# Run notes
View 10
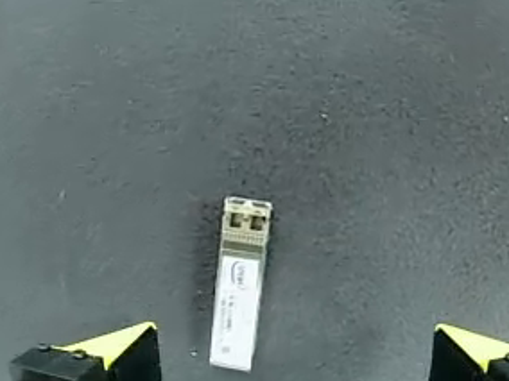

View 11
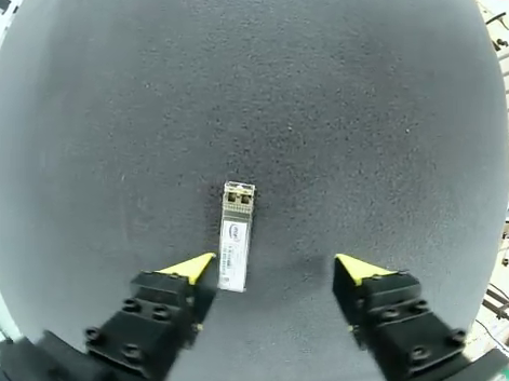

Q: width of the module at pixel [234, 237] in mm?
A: 15 mm
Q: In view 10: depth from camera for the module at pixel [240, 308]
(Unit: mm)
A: 113 mm
